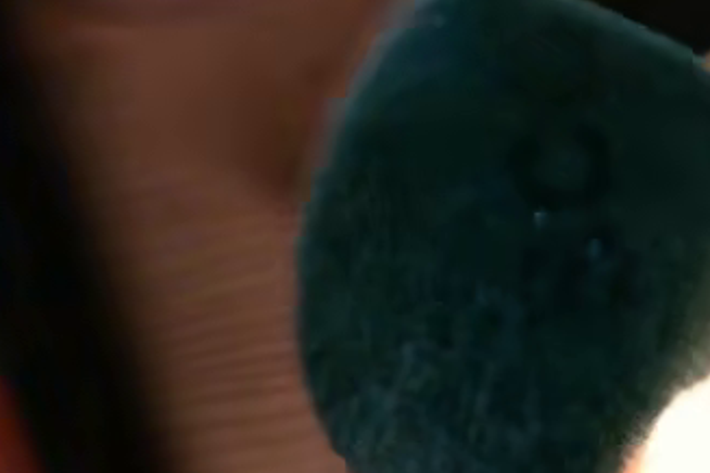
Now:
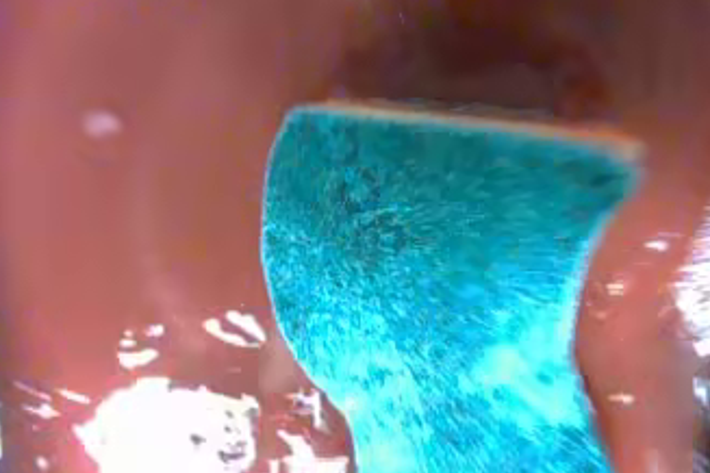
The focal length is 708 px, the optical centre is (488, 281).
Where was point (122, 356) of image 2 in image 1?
out of view
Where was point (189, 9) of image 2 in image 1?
out of view
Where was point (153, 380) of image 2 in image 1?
out of view
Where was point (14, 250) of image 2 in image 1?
out of view
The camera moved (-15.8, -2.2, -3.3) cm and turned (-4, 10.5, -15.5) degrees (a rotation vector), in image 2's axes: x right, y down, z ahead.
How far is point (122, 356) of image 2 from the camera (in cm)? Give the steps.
Same point in image 1: out of view, so can't triangulate
Depth by eye ≈ 16.6 cm
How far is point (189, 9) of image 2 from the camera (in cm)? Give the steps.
Same point in image 1: out of view, so can't triangulate
Depth by eye ≈ 14.5 cm
